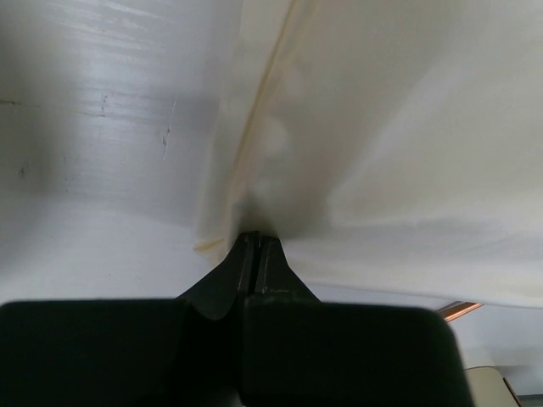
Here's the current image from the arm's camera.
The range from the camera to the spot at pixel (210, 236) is 0.14 metres.
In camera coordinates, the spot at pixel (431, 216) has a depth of 0.15 metres.
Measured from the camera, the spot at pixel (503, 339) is 0.27 metres away.
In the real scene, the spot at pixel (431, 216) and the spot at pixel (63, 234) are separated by 0.16 metres, point to point.
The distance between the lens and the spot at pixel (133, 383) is 0.03 metres.
